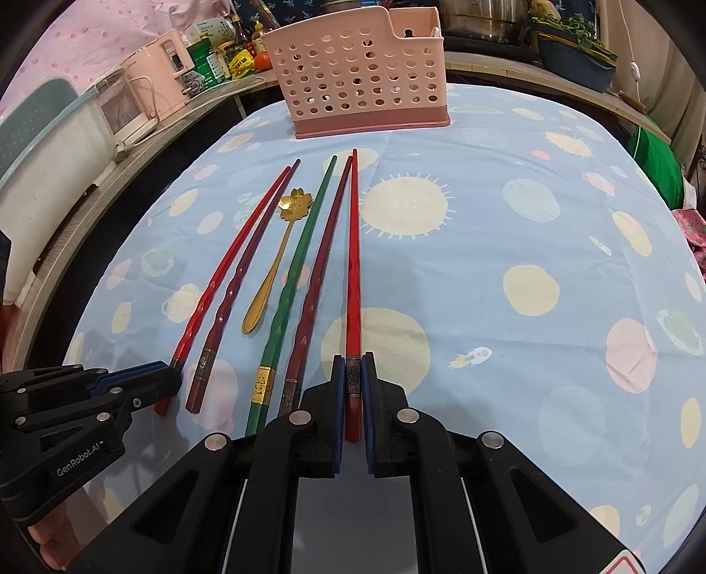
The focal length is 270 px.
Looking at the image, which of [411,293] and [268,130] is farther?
[268,130]

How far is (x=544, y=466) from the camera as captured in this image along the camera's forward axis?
0.267ft

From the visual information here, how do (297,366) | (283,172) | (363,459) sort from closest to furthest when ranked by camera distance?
(363,459), (297,366), (283,172)

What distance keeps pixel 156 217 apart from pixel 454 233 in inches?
13.30

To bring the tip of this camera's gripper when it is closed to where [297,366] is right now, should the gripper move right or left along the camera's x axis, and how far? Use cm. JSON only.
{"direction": "left", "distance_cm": 3.0}

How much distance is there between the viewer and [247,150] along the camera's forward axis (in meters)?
0.31

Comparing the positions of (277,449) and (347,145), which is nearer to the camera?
(277,449)

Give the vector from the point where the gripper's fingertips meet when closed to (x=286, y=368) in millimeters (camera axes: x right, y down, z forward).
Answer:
(-36, 0, 5)

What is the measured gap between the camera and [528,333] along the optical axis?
117 millimetres

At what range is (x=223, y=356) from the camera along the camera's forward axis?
14.5 centimetres

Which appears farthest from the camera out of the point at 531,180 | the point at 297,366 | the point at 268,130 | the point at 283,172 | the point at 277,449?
the point at 268,130

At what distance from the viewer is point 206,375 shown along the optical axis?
0.14 meters

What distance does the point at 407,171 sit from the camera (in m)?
0.20

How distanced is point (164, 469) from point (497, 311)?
213 mm

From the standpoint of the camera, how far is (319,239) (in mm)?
179

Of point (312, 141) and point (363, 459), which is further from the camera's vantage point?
point (312, 141)

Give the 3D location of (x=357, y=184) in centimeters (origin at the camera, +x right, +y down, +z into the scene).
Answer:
(0.2, -8.8, 20.3)

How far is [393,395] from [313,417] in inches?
1.15

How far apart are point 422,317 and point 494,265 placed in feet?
0.18

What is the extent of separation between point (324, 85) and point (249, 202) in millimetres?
154

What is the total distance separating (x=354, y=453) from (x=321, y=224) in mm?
146

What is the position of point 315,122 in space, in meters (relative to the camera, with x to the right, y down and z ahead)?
(-0.046, -0.203, 0.269)

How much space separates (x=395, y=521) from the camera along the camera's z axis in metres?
0.09

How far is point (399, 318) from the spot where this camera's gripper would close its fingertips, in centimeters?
3.4

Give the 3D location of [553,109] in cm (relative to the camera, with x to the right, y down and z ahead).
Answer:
(31.7, -29.8, 26.8)

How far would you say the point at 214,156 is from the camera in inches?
13.09

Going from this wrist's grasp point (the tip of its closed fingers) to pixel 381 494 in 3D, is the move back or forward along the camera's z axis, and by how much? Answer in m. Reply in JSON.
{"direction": "back", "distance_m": 0.036}
